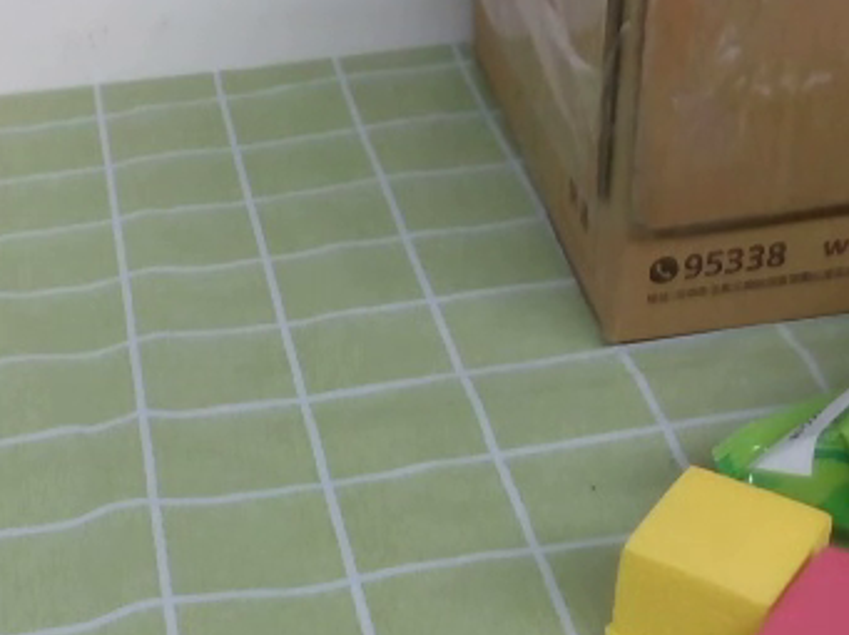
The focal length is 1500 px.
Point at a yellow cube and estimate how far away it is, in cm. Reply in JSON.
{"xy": [715, 554], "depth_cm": 34.5}
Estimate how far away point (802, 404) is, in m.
0.403
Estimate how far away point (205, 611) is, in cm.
39.6
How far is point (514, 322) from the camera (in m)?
0.487
